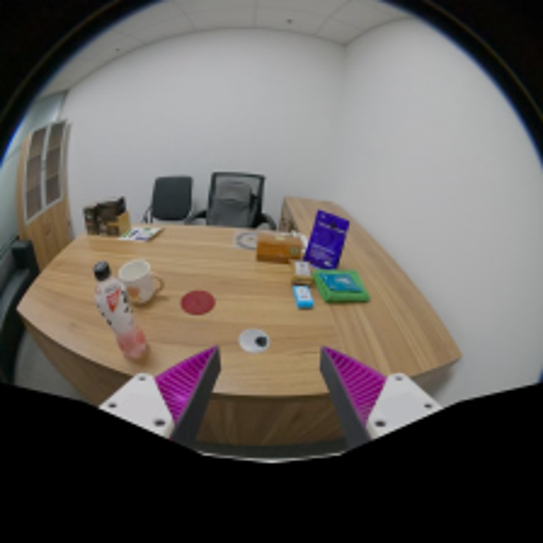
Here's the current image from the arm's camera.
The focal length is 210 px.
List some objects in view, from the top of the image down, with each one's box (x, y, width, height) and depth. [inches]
- black office chair: [187, 172, 89, 58], 56.3 in
- black office chair: [143, 177, 51, 46], 62.6 in
- purple bag: [303, 211, 46, 58], 27.3 in
- brown cardboard box: [257, 233, 46, 31], 27.8 in
- white mug: [119, 259, 46, 44], 19.4 in
- brown cardboard box: [291, 259, 22, 27], 25.7 in
- pink drink bottle: [95, 262, 53, 97], 10.3 in
- green packet: [313, 269, 58, 34], 25.2 in
- blue small box: [293, 286, 20, 22], 22.5 in
- red round coaster: [182, 291, 34, 24], 20.4 in
- white round disc: [238, 330, 31, 24], 17.5 in

